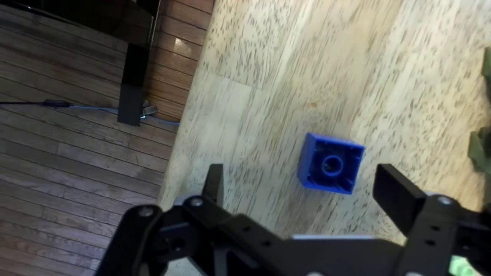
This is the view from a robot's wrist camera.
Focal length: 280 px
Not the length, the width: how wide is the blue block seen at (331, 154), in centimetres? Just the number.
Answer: 3.6
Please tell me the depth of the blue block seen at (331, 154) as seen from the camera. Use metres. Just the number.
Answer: 0.172
